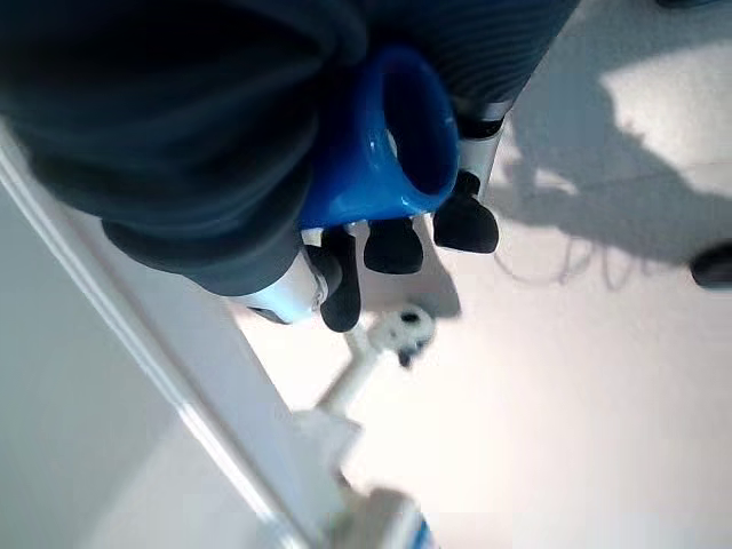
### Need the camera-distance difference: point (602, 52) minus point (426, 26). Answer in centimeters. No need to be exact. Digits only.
35

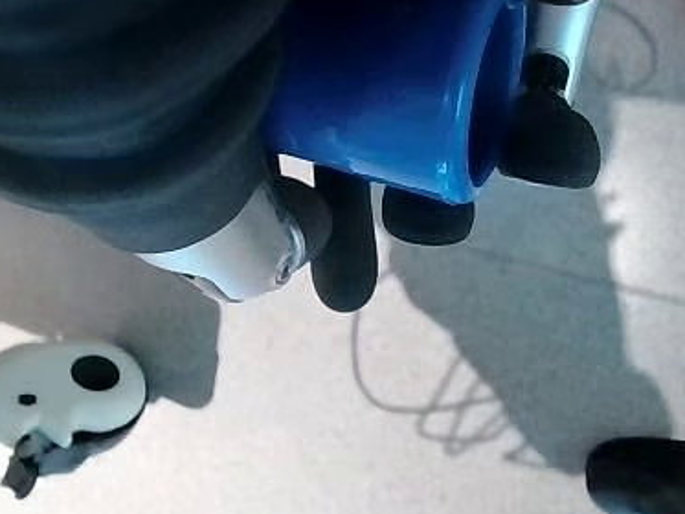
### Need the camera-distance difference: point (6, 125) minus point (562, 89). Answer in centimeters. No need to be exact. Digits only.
-7

